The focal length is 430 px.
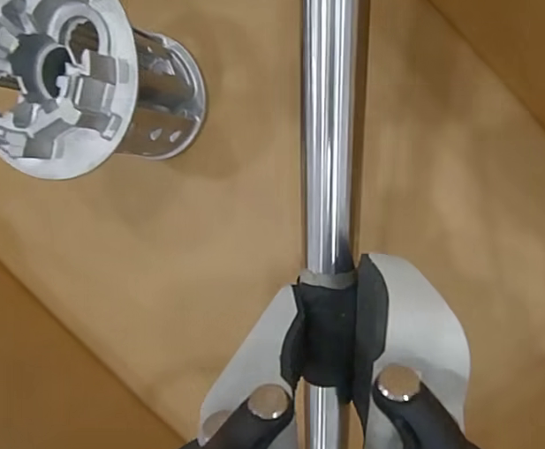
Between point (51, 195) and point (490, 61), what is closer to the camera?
point (490, 61)

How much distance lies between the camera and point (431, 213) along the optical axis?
0.16 metres

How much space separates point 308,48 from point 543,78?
0.07 m

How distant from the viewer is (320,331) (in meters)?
0.11

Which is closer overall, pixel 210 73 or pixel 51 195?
pixel 210 73

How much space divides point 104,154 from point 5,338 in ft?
0.38

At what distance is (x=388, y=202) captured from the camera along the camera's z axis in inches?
6.38

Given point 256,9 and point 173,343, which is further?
point 173,343

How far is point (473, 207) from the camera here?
0.15 m

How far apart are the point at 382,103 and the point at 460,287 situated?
3.05 inches

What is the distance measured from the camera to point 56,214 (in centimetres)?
20.7

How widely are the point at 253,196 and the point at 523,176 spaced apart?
4.14 inches

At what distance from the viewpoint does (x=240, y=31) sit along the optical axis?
0.17m

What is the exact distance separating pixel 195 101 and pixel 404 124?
0.08 m

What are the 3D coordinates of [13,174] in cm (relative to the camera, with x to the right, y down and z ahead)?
(-11.6, -2.2, 21.2)

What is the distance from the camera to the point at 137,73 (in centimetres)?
12.5

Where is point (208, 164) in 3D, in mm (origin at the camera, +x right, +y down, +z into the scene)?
(-26, -23, 182)

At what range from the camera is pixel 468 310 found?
0.16 meters

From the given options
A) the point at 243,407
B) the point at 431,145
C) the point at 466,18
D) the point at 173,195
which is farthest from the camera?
the point at 173,195

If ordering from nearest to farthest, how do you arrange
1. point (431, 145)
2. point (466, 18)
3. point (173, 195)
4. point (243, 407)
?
point (243, 407)
point (466, 18)
point (431, 145)
point (173, 195)

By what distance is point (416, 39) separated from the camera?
0.495 ft

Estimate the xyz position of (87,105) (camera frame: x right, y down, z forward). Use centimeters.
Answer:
(-4.8, -3.1, 12.2)
